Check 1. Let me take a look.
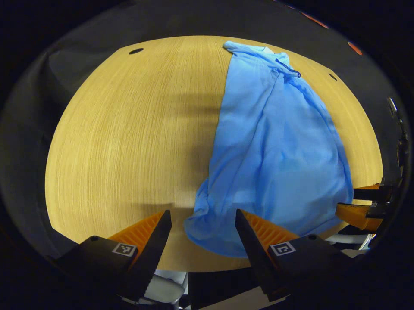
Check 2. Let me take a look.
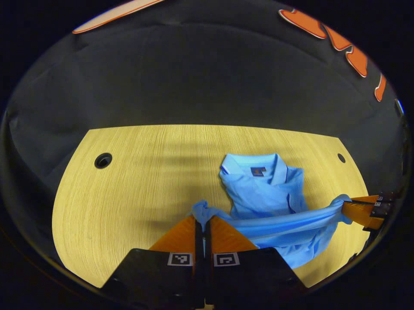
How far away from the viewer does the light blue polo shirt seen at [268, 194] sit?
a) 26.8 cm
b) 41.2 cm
a
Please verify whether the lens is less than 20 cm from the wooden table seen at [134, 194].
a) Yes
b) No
b
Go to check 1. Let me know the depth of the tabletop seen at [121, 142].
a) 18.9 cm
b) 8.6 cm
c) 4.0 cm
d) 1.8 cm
a
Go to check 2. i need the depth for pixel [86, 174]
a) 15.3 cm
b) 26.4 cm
b
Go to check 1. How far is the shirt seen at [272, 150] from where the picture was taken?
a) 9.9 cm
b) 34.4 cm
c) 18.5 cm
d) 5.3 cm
c
